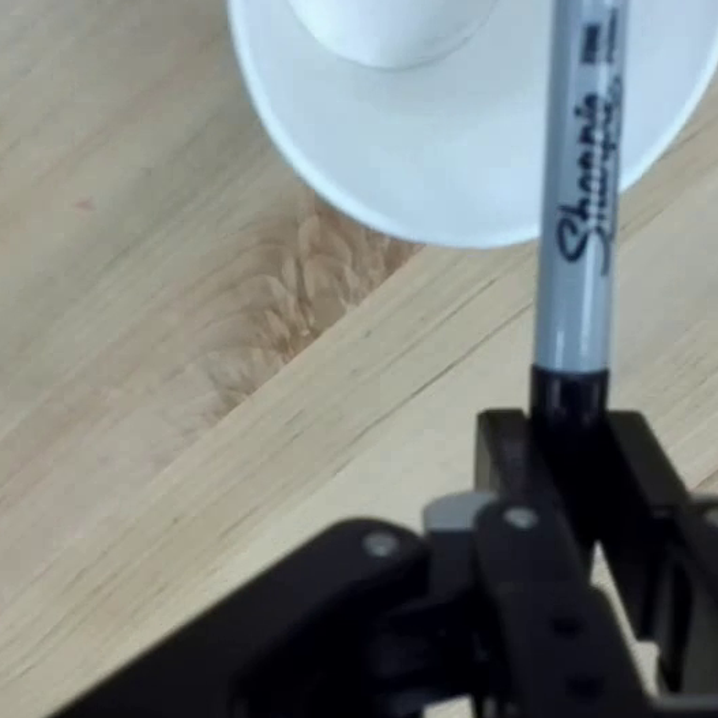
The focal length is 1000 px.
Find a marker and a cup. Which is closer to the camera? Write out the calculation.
Marker: pixel (585, 184), depth ≈ 15.2 cm
Cup: pixel (447, 158), depth ≈ 21.2 cm
Comparison: 15.2 < 21.2
Closer to the camera: marker
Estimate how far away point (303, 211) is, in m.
0.29
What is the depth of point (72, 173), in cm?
27.8
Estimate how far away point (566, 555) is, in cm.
11.9
